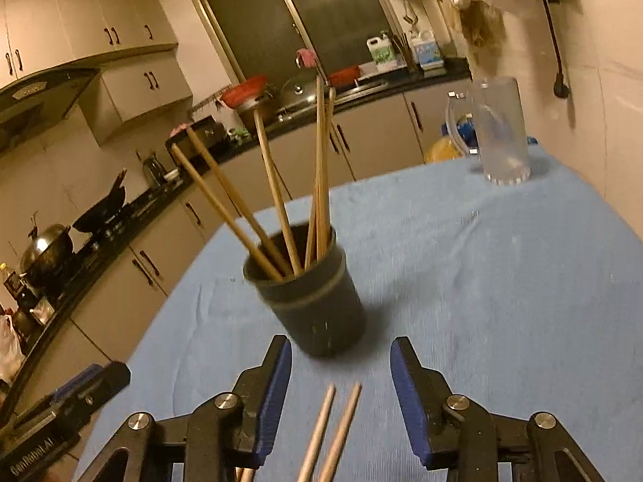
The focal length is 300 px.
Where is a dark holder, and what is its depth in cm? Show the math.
Position in the image: (319, 308)
Edge pixels: (272, 311), (353, 284)
Size in the image = sqrt((353 - 272)**2 + (311 - 284)**2) = 85 px
Real size ~ 7.0 cm
Distance from the camera = focal length * real size / size in the image = 300 * 7.0 / 85 = 24.7 cm
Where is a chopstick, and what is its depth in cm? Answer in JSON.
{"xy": [240, 235], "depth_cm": 24.5}
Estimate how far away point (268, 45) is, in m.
1.58
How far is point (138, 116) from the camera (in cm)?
131.0
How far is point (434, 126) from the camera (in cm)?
125.9
